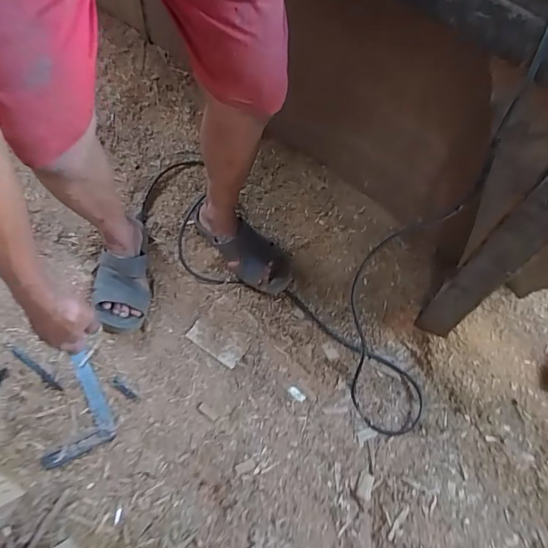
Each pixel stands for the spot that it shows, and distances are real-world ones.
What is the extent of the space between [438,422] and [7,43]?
907 millimetres

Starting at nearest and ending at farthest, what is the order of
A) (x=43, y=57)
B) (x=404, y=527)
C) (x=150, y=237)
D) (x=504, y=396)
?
(x=43, y=57), (x=404, y=527), (x=504, y=396), (x=150, y=237)

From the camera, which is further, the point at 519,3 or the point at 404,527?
the point at 404,527

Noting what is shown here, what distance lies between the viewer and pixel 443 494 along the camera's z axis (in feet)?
2.58

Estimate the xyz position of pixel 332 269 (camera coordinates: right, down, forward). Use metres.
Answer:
(0.134, -0.006, 1.000)

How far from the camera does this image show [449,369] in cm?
88.9

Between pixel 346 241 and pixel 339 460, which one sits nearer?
pixel 339 460

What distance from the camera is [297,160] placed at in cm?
109.1

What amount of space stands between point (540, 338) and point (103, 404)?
90.2cm

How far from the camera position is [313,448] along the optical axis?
809 mm

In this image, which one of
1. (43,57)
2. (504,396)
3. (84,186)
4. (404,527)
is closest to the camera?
(43,57)

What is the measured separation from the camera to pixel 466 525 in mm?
763

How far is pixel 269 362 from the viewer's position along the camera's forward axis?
885 millimetres

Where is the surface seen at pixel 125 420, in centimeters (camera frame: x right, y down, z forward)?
(-28.4, 28.1, 77.8)

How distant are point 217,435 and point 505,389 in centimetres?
59.1

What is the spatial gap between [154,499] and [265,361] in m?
0.33

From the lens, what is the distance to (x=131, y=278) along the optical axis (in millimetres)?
882

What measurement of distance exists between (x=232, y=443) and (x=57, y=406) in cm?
33.3

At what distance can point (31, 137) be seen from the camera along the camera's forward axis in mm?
490

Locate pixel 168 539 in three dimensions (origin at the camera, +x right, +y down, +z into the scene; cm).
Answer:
(-18.2, 45.8, 69.1)

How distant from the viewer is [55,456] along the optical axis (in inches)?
28.71

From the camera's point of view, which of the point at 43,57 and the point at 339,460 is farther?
the point at 339,460

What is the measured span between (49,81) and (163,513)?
2.224 feet
